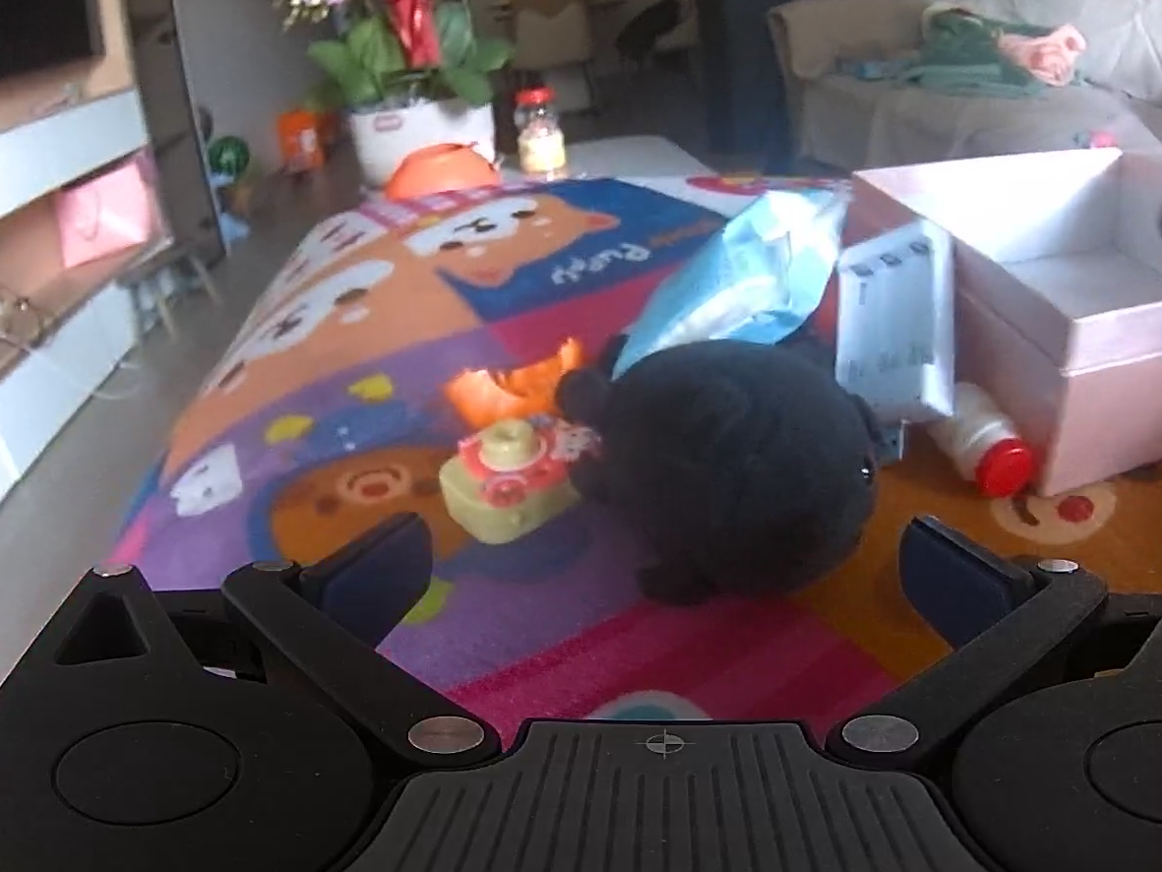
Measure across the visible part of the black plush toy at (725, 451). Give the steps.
Real span: about 7.4 cm
Edge pixels: (707, 341), (750, 595)
Span in pixels = sqrt((750 - 707)^2 + (595 - 341)^2) = 258 px
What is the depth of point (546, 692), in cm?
18.1
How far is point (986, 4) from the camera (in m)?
1.863
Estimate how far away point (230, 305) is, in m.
1.984
